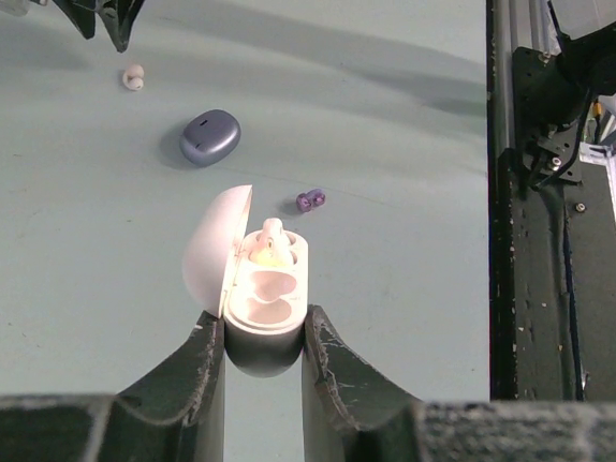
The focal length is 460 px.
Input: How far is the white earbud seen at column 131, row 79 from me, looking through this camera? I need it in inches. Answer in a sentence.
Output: In camera coordinates, the white earbud seen at column 131, row 79 has a depth of 19.2 in.
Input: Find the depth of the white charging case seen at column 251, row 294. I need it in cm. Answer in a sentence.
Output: The range from the camera to the white charging case seen at column 251, row 294 is 13.1 cm.
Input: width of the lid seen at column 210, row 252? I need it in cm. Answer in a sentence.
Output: A grasp on the lid seen at column 210, row 252 requires a jaw opening of about 1.4 cm.
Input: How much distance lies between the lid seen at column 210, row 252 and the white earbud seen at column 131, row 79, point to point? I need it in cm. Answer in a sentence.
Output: Measured point to point, the lid seen at column 210, row 252 and the white earbud seen at column 131, row 79 are 42.3 cm apart.
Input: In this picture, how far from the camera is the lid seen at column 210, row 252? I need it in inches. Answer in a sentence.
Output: The lid seen at column 210, row 252 appears at a camera distance of 5.2 in.
